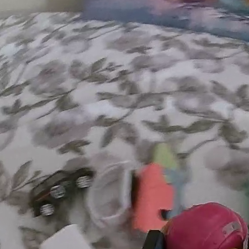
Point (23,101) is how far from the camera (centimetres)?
36.8 cm or so.

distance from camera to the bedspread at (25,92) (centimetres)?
37.8 cm from the camera.

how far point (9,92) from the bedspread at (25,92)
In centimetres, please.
The distance is about 3.0 cm.

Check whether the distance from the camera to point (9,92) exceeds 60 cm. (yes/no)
no

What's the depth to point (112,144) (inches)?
The depth is 12.0 in.

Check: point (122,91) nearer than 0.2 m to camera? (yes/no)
no

